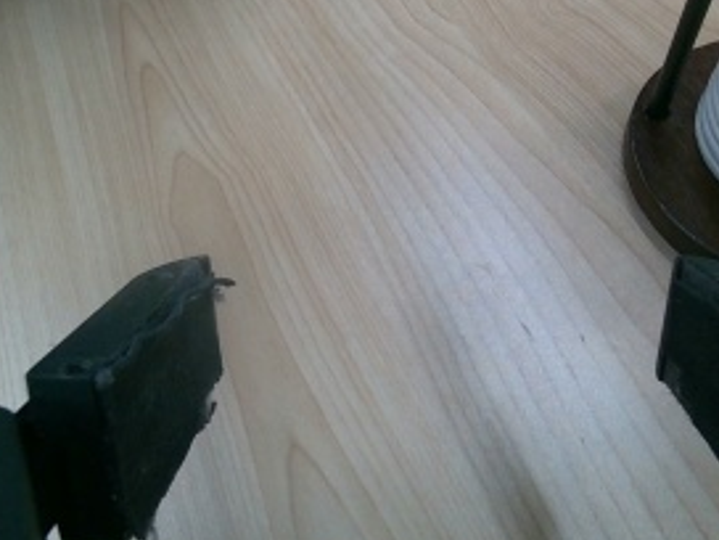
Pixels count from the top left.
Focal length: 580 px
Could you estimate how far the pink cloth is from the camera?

I don't see the pink cloth anywhere in the frame.

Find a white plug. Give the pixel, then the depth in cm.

I don't see a white plug.

